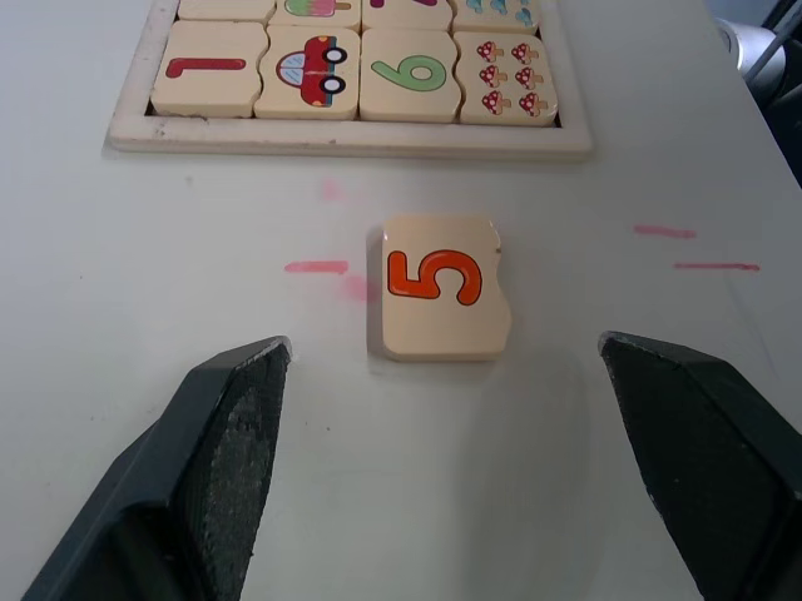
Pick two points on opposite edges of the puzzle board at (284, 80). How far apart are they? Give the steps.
Real span ≈ 13.0 cm
Edges: (125, 80), (575, 80)
Span in pixels = 575 - 125 = 450 px
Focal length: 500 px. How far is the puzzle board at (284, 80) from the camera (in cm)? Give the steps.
Depth = focal length * real span / span in pixels = 500 * 13.0 / 450 = 14.4 cm
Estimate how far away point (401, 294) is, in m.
0.11
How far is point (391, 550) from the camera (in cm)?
9.0
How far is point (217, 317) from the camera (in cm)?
10.7
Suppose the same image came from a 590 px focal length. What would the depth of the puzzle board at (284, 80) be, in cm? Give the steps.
Depth = focal length * real span / span in pixels = 590 * 13.0 / 450 = 17.0 cm
